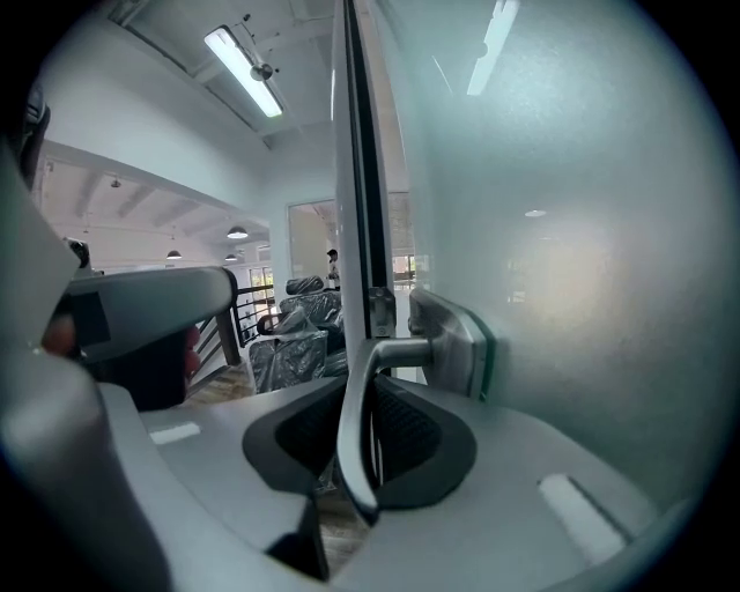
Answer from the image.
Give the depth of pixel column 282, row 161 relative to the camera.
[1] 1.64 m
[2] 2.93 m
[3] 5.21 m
2
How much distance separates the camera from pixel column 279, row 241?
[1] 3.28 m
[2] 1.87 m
1
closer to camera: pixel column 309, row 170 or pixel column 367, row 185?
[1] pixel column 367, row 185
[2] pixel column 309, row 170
1
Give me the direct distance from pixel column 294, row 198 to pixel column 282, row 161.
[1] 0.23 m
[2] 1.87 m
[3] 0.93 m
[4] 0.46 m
3
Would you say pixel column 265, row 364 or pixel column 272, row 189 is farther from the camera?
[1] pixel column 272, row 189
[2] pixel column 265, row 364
1
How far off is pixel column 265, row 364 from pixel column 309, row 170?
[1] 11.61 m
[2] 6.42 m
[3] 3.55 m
3
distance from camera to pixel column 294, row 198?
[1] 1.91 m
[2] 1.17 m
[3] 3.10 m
3
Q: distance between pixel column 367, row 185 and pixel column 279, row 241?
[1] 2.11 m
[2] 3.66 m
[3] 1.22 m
2
